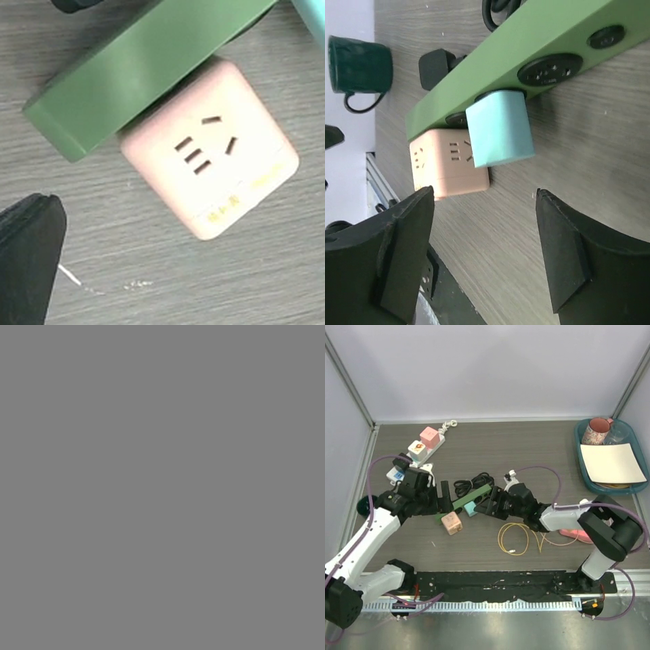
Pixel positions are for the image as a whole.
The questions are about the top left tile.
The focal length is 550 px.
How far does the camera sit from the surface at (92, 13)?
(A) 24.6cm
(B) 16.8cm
A
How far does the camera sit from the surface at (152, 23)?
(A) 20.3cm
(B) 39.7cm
A
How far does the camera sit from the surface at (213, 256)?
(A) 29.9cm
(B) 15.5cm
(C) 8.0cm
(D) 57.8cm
A
